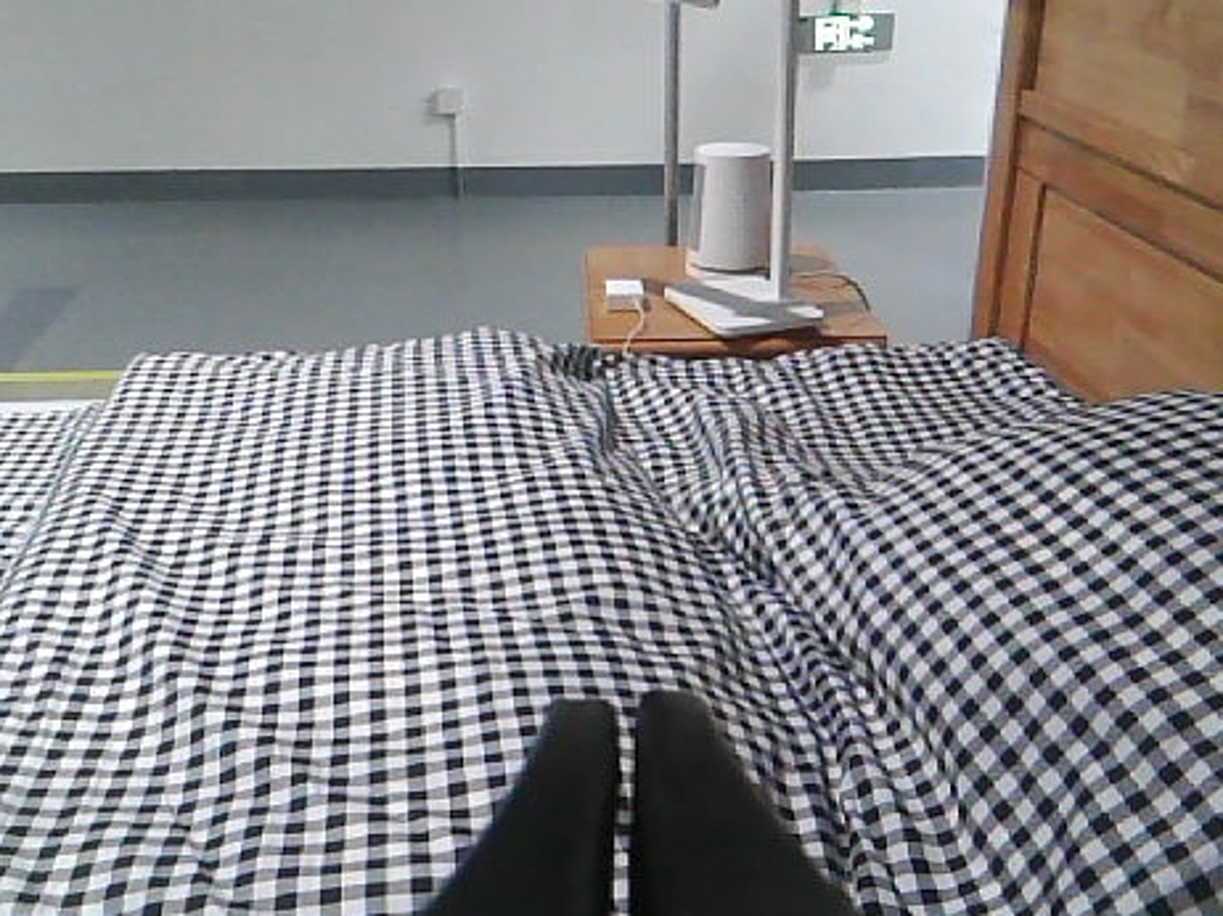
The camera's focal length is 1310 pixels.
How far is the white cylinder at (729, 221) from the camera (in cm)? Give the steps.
Physical size ≈ 18.5 cm
Edges: (729, 144), (729, 271)
Size in the image = 271 - 144 = 127 px
Depth = focal length * physical size / size in the image = 1310 * 18.5 / 127 = 190.8 cm
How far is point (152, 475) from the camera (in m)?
1.15
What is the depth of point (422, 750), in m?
0.73
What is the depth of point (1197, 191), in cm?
112.8
